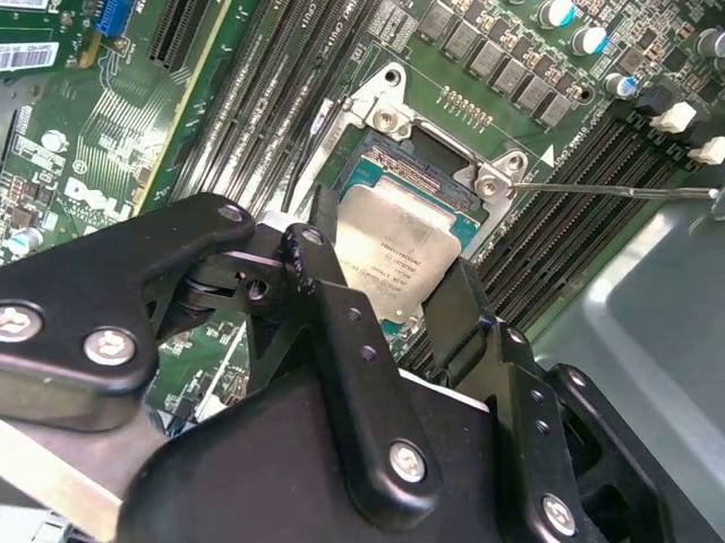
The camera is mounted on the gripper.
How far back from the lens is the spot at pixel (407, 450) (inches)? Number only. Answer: 2.5
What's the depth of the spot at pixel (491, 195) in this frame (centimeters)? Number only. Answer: 17.0
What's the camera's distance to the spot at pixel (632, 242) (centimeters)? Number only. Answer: 18.8
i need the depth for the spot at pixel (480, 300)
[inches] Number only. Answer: 5.2
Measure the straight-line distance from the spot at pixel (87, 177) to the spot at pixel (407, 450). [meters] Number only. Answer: 0.167
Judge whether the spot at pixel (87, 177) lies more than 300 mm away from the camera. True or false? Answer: False.
